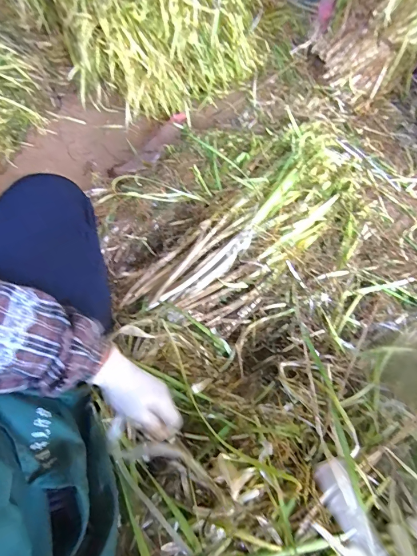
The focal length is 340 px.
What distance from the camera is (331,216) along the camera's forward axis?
2.554 feet

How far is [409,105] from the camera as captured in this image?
1043mm

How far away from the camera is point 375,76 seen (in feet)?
3.316

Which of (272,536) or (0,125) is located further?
(0,125)

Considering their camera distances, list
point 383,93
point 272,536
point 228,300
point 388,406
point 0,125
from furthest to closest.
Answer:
point 383,93
point 0,125
point 228,300
point 388,406
point 272,536

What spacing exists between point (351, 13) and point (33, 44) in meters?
0.974

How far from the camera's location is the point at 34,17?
3.342 feet

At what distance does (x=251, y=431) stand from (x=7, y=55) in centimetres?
109.9

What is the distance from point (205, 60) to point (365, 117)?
49.8 cm

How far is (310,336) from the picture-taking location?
27.08 inches

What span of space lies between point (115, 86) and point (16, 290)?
2.574 feet

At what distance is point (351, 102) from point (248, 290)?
736 millimetres

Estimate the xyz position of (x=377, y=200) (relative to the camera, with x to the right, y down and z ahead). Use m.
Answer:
(0.446, -0.206, 0.895)

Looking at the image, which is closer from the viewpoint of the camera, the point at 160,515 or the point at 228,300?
the point at 160,515

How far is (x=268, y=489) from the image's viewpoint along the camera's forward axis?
1.452 feet

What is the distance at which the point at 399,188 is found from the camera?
0.929 metres

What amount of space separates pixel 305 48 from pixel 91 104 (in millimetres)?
703

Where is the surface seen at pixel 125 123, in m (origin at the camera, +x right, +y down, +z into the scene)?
(-0.240, -0.446, 0.976)

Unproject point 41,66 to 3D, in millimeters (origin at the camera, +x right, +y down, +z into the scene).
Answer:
(-509, -647, 1035)

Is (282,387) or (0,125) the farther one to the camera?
(0,125)

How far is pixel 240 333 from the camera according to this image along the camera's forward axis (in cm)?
69.5

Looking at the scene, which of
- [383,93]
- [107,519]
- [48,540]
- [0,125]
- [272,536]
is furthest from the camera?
[383,93]

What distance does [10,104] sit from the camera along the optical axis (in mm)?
938
